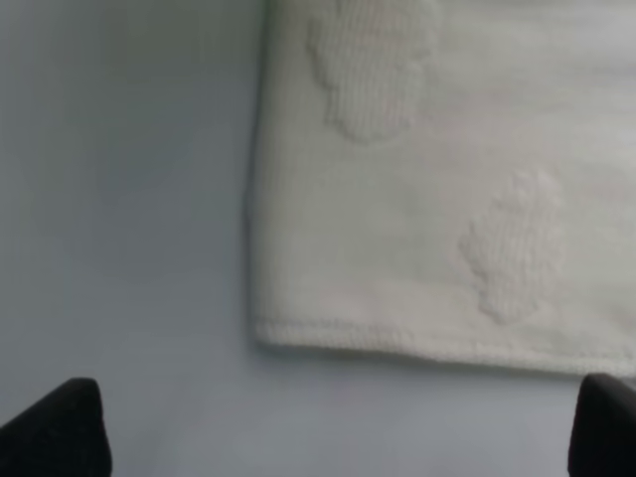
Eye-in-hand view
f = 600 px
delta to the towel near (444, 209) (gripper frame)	right: 3cm, up: 2cm, forward: 5cm
